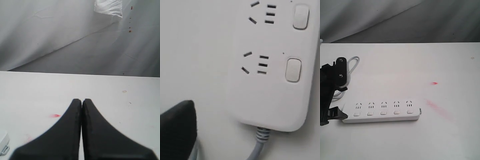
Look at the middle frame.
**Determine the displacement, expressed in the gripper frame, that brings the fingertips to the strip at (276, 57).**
0.3 cm to the right, 1.5 cm up and 6.9 cm forward in the hand's frame.

